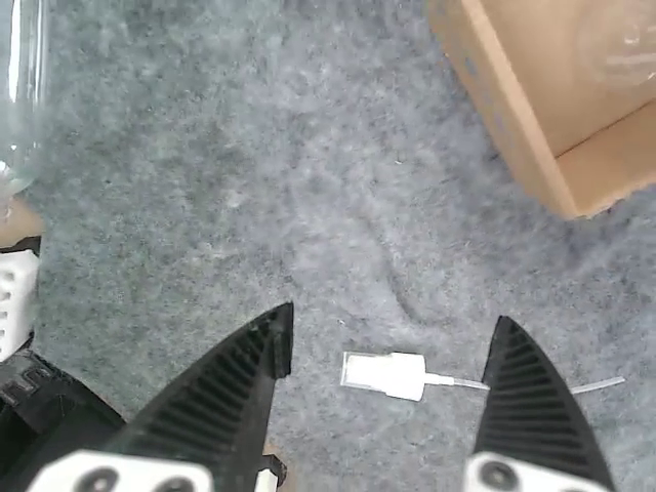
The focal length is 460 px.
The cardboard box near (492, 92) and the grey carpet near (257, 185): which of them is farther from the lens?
the grey carpet
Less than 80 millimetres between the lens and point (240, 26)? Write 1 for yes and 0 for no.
0
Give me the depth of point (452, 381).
roughly 251 millimetres
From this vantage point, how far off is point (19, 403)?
roughly 252 millimetres
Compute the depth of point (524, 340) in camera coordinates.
roughly 115 millimetres
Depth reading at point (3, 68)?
roughly 192 millimetres
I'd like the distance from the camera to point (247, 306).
roughly 234 millimetres
